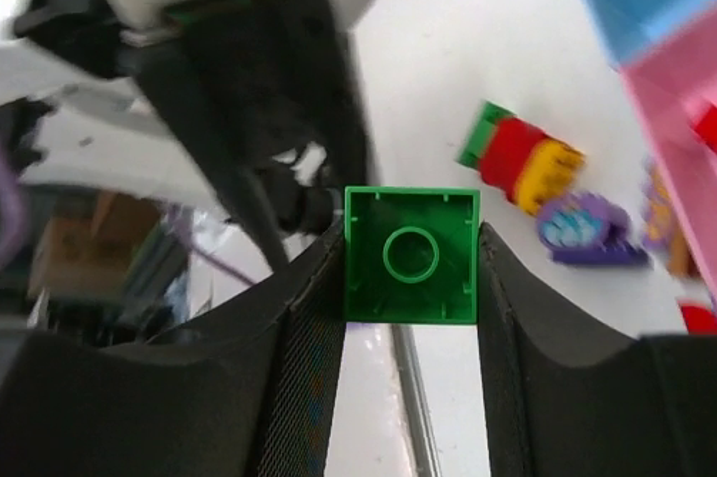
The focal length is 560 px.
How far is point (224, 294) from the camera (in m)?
0.981
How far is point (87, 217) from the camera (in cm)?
405.4
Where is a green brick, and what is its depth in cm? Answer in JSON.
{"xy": [411, 266], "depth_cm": 13.4}
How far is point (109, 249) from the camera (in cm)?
397.9
